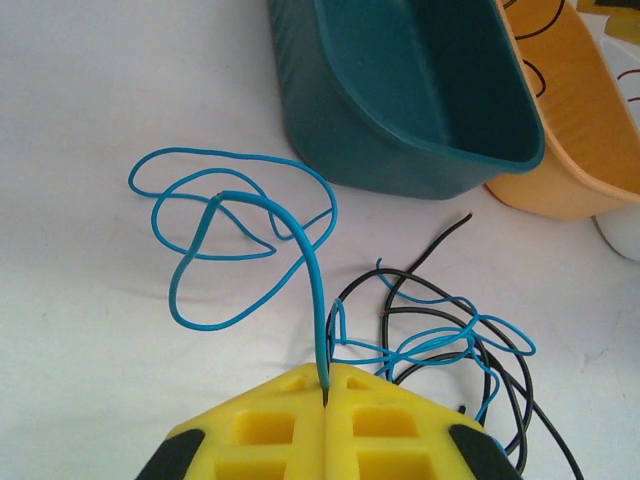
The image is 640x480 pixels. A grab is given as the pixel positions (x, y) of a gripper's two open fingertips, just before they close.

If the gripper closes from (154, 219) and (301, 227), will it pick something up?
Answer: Yes

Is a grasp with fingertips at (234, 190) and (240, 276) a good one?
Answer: No

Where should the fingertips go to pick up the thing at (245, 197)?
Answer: [[185, 230], [283, 236]]

